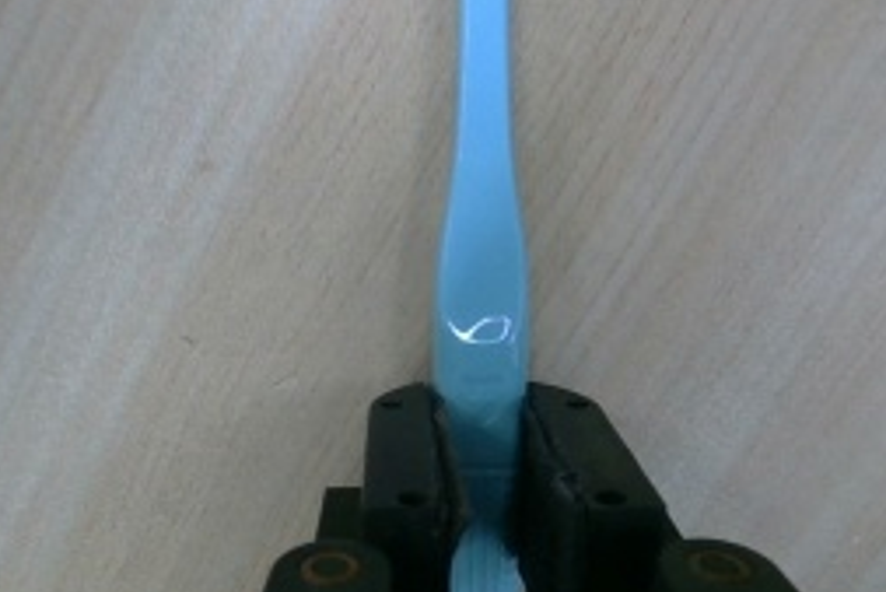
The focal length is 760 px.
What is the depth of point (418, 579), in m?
0.072
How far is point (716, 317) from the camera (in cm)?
10.7
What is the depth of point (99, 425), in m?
0.108
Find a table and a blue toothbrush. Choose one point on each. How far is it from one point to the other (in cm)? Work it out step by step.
Table: at (29, 324), depth ≈ 10.5 cm
Blue toothbrush: at (481, 306), depth ≈ 8.8 cm
Gap in the image plane ≈ 6.1 cm
Depth gap = 10.5 - 8.8 = 1.7 cm
Straight-line distance = sqrt(gap in the image plane^2 + depth gap^2) = sqrt(6.1^2 + 1.7^2) = 6.3 cm
